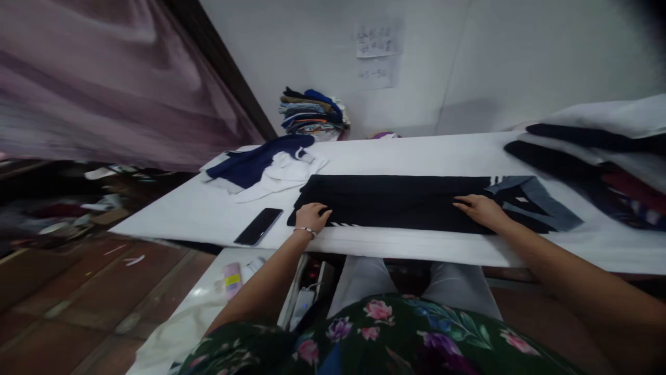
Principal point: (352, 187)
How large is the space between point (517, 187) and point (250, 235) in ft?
2.75

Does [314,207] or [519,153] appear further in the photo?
[519,153]

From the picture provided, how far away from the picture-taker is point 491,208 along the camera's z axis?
375 millimetres

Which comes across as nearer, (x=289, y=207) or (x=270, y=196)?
(x=289, y=207)

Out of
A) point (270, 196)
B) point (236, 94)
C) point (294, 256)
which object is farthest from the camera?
point (236, 94)

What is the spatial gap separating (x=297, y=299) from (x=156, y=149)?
4.964 ft

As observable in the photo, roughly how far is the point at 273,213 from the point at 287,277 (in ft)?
0.93

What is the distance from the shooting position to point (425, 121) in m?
1.35

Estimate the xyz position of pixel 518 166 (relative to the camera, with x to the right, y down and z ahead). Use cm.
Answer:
(57.5, -9.7, 56.1)

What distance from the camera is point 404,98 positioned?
1.25 metres

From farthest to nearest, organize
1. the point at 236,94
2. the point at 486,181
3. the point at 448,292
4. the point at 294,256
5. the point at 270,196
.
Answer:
the point at 236,94
the point at 270,196
the point at 486,181
the point at 448,292
the point at 294,256

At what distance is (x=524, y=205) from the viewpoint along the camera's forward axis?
449 mm

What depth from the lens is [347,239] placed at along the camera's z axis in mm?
425

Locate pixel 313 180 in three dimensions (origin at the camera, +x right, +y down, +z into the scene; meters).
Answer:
(-0.156, -0.037, 0.636)

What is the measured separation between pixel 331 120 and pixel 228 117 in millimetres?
1058

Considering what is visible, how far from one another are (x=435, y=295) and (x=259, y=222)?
59.5cm

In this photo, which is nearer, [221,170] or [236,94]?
[221,170]

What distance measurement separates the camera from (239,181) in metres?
0.69

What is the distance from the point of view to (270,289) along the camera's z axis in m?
0.30

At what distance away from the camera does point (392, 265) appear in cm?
97.3

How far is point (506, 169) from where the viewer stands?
1.802 ft

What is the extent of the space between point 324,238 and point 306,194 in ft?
0.71

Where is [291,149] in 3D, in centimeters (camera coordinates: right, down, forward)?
(-29.4, -24.4, 76.8)
